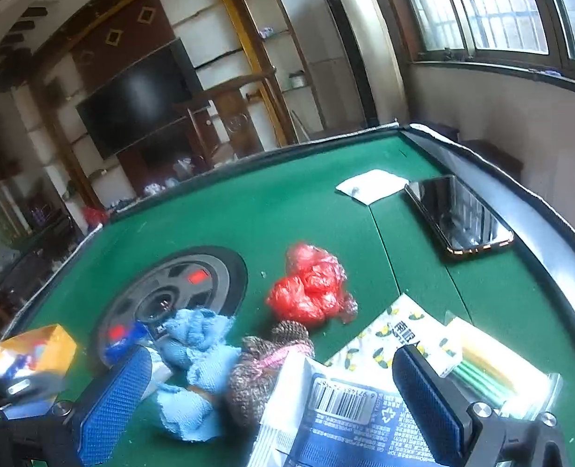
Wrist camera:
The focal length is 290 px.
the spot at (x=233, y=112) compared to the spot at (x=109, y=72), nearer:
The spot at (x=233, y=112)
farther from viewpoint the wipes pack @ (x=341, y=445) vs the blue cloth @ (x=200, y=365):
The blue cloth
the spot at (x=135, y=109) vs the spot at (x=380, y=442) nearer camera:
The spot at (x=380, y=442)
